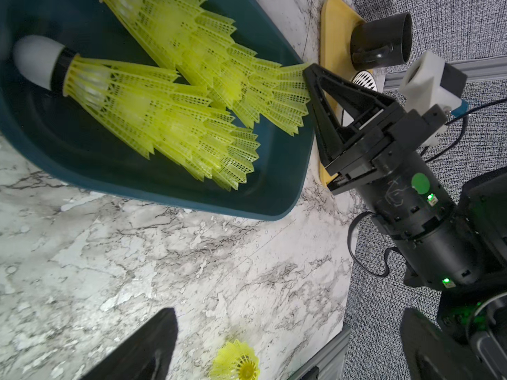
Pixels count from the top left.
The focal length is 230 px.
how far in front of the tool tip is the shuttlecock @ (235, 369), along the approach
110 mm
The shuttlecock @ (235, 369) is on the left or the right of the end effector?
left
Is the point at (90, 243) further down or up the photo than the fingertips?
up
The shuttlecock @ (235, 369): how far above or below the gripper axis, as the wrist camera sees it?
down 253 mm
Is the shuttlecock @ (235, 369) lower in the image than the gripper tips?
yes
